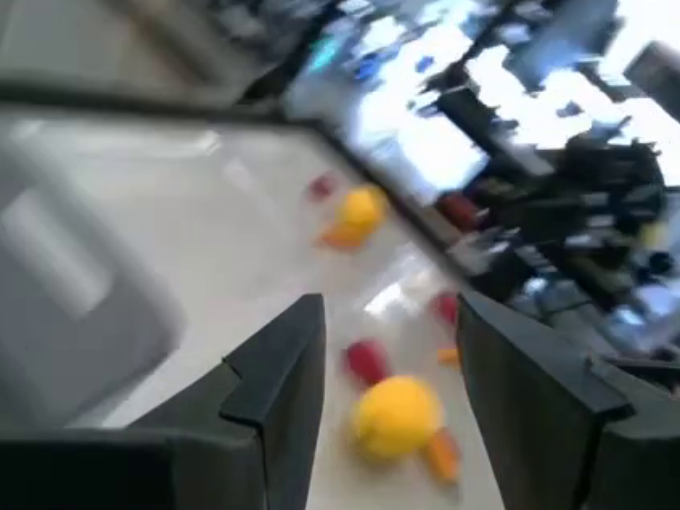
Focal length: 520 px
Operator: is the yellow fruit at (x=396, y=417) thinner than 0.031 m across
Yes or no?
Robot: no
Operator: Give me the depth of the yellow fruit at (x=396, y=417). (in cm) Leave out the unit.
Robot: 32.2
